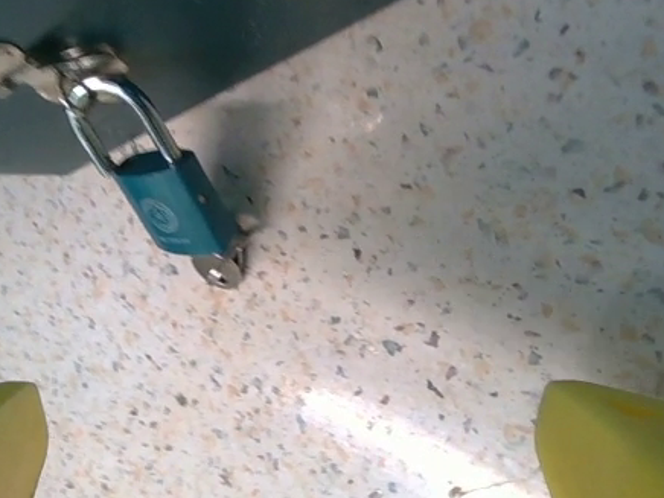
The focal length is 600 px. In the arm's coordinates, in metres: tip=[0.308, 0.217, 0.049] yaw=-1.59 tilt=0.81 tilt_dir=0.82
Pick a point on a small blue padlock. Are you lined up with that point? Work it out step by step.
Small blue padlock: at (175, 200)
Spot straight below the gripper: (407, 361)
Gap right in the image: about -0.044 m
Gap up in the image: about 0.035 m
Image right, in the arm's axes = (cos(yaw), sin(yaw)) = (cos(-1.59), sin(-1.59)) = (-0.019, -1.000)
Image up, in the arm's axes = (-sin(yaw), cos(yaw)) = (1.000, -0.019)
Move = gap right * image right + gap up * image up = -0.044 * (-0.019, -1.000) + 0.035 * (1.000, -0.019) = (0.036, 0.043) m
Goal = tip + move = (0.308, 0.217) + (0.036, 0.043) = (0.344, 0.260) m
Length of the move = sqrt(0.036^2 + 0.043^2) = 0.056 m
Lined up (within 0.02 m)? 0.056 >= 0.02, so no
